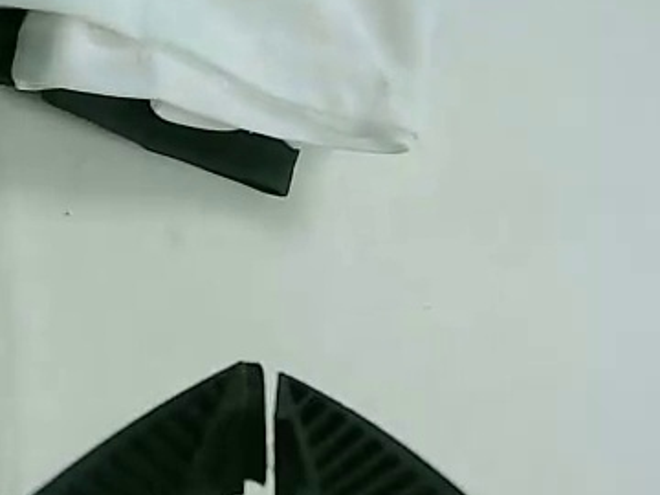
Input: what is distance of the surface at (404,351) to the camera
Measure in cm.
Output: 30.1 cm
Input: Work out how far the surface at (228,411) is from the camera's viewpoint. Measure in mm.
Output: 122 mm
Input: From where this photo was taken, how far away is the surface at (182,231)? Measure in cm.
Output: 26.7 cm
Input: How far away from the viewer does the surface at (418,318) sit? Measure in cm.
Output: 30.4 cm
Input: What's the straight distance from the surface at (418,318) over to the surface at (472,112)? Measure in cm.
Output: 8.1 cm
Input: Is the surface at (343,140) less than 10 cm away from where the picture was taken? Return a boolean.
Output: false
